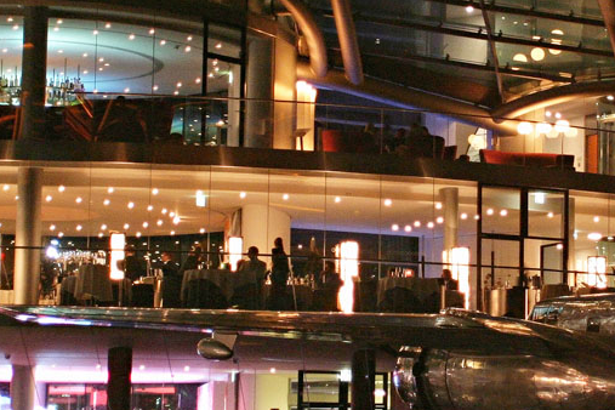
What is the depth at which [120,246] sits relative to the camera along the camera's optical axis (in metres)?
30.2

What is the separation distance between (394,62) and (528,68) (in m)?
4.63

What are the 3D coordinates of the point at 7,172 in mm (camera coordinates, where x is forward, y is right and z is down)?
(33871, -7293, -797)

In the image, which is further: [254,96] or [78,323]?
[254,96]

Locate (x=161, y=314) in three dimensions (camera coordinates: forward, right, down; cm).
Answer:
(1632, -172, 131)

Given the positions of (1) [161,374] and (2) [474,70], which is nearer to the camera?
(1) [161,374]

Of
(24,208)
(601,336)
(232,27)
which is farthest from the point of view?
(232,27)

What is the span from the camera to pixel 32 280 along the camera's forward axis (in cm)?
3149

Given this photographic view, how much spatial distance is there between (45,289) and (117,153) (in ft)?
12.9

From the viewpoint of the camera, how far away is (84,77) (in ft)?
133

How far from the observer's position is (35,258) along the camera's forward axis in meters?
31.9

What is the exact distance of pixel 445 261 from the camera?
32418mm

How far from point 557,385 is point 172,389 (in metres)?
25.0

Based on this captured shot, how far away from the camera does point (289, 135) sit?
34.2m

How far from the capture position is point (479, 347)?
15751mm

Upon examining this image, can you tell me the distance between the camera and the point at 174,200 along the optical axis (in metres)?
34.4

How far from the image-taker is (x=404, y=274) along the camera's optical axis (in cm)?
2988

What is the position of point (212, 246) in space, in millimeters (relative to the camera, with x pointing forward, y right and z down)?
(31845, -2192, 978)

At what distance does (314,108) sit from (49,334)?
8.95m

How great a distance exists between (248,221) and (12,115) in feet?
20.6

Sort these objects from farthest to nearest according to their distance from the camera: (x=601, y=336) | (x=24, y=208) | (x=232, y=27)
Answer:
(x=232, y=27) → (x=24, y=208) → (x=601, y=336)

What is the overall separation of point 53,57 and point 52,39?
0.97 m

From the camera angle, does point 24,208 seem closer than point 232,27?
Yes
